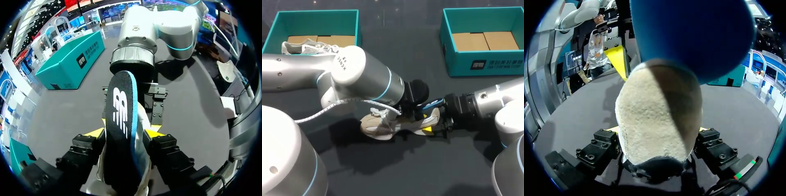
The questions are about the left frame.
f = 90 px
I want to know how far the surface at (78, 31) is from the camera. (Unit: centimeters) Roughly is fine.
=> 327 centimeters
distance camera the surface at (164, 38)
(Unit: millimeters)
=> 192 millimeters
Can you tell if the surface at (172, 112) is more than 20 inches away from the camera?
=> no
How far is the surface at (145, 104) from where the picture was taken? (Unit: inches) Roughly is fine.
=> 10 inches
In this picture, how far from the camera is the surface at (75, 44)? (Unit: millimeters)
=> 461 millimeters
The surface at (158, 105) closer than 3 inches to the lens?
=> no
